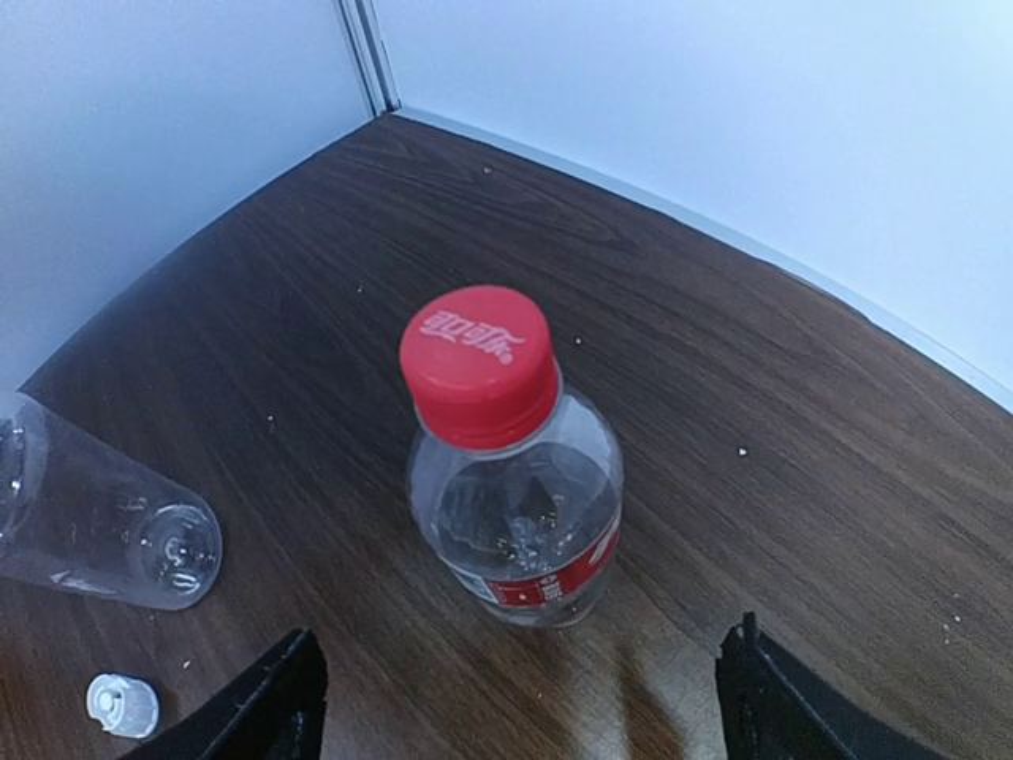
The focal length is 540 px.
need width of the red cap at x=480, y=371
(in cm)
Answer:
Approximately 2.8 cm.
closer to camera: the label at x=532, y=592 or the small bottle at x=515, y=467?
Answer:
The small bottle is nearer the lens.
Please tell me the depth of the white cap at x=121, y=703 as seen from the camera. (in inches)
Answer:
Estimated at 7.1 in.
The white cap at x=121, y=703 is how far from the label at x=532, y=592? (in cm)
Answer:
That's roughly 22.5 cm.
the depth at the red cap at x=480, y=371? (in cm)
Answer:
Close to 9.7 cm.
